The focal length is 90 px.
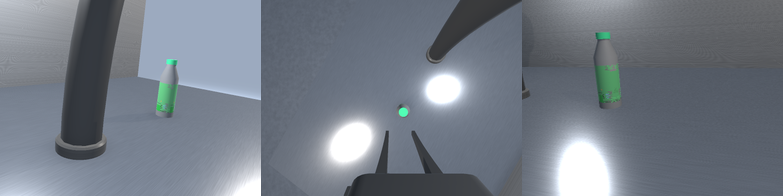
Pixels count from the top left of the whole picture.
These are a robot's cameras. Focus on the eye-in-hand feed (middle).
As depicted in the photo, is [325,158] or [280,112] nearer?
[325,158]

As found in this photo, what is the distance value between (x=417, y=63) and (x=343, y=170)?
2.209ft

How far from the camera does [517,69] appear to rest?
1.402 feet

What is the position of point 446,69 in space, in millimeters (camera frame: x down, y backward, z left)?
(-138, -459, -269)

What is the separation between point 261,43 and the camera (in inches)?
58.57

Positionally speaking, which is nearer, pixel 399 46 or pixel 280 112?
pixel 399 46

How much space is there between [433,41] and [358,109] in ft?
1.69

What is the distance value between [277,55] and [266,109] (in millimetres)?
835

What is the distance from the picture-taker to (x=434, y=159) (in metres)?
0.45

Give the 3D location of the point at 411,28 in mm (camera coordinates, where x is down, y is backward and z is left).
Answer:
(-357, -487, -104)

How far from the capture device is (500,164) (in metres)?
0.42

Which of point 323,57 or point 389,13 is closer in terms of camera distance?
point 389,13

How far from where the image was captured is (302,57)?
4.592ft

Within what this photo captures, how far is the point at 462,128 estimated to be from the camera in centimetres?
44.0

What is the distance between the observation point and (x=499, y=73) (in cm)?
43.4

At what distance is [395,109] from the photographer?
1.563 feet

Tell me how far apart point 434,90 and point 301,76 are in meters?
1.81
